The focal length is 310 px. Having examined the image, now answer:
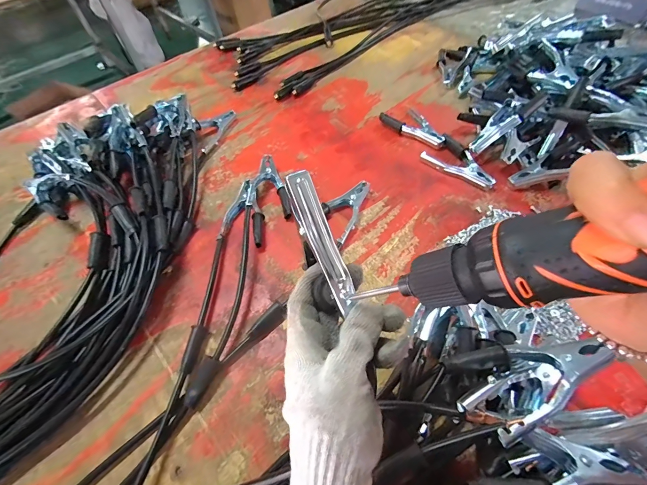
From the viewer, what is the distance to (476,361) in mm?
306

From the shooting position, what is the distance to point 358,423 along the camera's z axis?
7.40 inches

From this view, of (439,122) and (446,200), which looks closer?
(446,200)

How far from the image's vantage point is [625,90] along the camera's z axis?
57.3 cm

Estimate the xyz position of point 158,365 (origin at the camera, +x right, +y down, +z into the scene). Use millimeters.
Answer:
(-227, 169, 422)

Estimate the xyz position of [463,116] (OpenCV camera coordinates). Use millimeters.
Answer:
(285, -257, 625)

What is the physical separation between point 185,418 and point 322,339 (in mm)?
269

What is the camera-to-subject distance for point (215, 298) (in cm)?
46.6

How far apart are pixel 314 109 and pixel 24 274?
0.65m

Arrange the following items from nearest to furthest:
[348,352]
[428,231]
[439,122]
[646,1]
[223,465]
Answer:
[348,352], [223,465], [428,231], [439,122], [646,1]

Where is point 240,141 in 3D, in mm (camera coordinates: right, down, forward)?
(-182, -222, 676)

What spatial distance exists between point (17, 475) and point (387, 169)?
2.241 ft

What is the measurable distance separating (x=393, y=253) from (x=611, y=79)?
550 millimetres

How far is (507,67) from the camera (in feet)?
2.12

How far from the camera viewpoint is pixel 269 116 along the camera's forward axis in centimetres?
72.0

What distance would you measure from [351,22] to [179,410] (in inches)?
45.66

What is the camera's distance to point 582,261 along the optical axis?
109 mm

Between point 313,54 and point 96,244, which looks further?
point 313,54

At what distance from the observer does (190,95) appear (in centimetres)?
77.0

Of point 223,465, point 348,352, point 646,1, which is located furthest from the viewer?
point 646,1

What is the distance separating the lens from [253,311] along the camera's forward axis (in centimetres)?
45.8

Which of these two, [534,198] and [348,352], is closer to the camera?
[348,352]

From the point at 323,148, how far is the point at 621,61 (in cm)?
60.1
